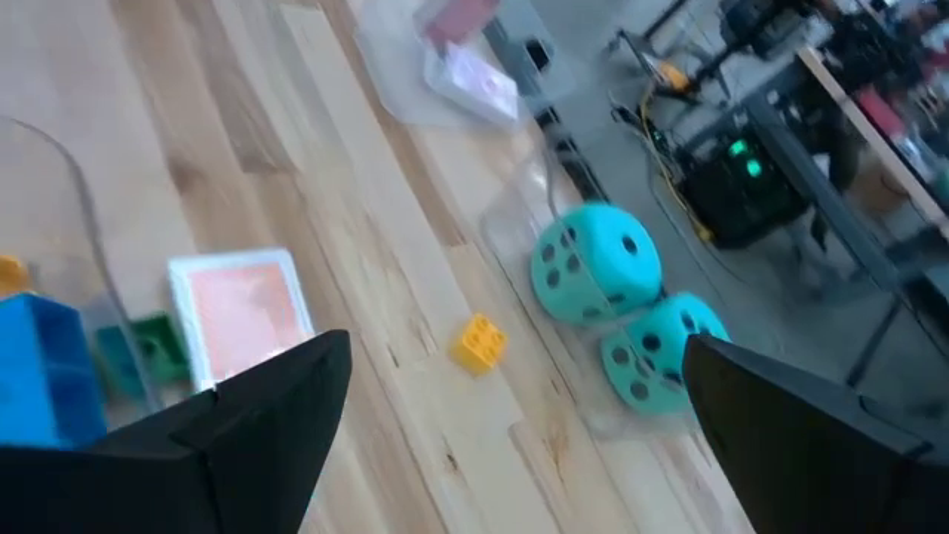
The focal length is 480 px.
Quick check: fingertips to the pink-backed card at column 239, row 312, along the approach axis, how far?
approx. 5.8 in
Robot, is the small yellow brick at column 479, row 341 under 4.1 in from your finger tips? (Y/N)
N
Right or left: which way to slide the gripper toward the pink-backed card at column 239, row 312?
left
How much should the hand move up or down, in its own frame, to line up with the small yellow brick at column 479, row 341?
down: 4.5 in
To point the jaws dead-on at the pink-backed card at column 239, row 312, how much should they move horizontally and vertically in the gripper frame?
left: 5.6 in, down: 2.4 in
